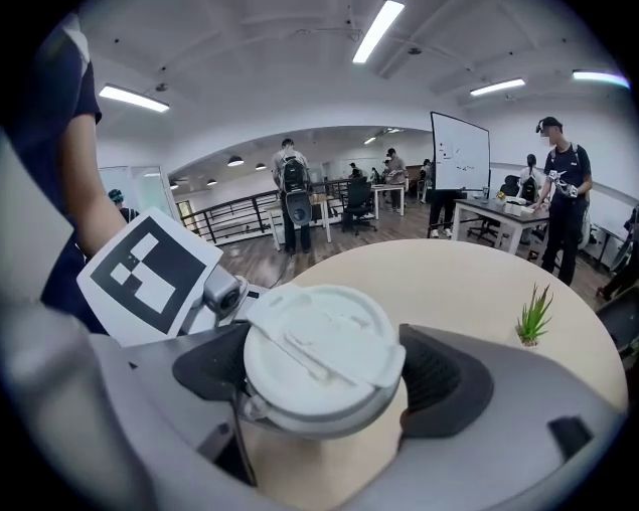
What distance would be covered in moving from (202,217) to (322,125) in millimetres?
3688

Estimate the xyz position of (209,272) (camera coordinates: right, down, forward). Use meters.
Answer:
(-0.072, 0.011, 0.088)

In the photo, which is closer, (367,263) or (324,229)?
(367,263)

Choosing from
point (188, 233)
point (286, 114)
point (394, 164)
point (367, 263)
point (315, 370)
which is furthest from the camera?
point (394, 164)

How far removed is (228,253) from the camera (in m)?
2.88

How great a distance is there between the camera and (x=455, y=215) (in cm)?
127.6

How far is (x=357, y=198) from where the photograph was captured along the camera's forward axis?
9.151 feet

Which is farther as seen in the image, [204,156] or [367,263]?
[204,156]

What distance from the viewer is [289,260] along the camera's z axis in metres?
2.23

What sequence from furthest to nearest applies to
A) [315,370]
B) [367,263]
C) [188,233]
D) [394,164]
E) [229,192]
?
[229,192] > [394,164] > [367,263] > [188,233] > [315,370]

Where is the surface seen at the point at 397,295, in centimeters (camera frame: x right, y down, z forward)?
(19.2, 9.8, 34.3)

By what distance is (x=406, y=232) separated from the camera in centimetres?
240.5

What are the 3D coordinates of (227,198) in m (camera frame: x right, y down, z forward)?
(-2.616, -1.611, 3.811)

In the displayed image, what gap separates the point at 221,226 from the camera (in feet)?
11.60

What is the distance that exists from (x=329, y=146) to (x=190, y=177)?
3.96 meters

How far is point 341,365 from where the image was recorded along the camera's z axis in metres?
0.06

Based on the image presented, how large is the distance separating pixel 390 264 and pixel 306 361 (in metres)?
0.47

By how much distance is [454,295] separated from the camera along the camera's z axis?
0.30 m

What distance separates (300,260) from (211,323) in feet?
6.85

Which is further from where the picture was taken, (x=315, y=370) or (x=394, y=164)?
(x=394, y=164)

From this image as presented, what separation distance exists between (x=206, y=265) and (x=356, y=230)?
2812 millimetres

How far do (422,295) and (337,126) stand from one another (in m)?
3.47

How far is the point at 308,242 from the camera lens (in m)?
2.42
